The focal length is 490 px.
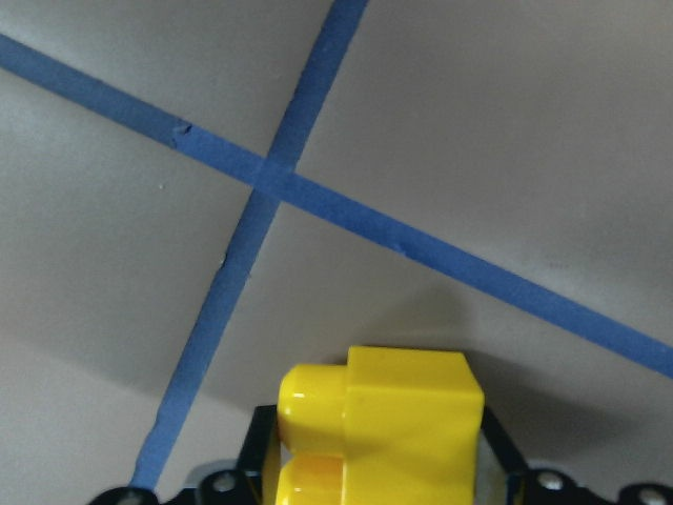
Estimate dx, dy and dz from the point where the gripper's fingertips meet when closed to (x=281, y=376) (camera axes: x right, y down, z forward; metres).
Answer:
(-0.033, -0.015, 0.009)

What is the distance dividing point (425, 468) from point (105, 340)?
0.372ft

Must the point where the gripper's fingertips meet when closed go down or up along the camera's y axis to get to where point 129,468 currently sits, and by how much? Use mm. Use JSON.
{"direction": "down", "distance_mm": 19}

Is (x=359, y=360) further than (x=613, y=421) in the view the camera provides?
No

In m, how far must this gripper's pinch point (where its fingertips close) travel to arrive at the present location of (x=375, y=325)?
0.034

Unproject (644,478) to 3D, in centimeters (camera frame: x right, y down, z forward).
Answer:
(11.0, 8.0, 17.4)

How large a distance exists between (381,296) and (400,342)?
18 mm

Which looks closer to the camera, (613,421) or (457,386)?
(457,386)

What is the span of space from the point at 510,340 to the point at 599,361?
0.032 metres

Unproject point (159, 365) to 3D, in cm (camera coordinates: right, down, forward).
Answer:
(-6.2, 3.8, 16.9)

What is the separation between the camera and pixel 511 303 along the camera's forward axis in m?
0.166

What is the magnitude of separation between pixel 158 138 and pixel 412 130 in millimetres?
83

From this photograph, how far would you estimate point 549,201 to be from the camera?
0.161 metres

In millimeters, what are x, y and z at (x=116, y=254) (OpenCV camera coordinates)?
(-75, 0, 164)

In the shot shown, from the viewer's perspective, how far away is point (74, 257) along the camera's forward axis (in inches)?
6.46

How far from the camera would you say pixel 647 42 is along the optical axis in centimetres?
15.5

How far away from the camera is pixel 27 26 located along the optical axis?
15.4 centimetres

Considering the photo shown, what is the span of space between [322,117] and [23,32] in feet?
0.325

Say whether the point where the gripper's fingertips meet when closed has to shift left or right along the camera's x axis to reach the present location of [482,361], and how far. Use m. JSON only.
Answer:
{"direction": "right", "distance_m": 0.037}

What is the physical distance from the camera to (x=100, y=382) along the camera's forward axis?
0.558 feet

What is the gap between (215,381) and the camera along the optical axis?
17.0 centimetres

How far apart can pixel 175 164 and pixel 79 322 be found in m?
0.064

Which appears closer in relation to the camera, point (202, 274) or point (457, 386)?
point (457, 386)

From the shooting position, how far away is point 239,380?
170 mm

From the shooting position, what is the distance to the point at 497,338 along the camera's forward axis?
0.168 metres
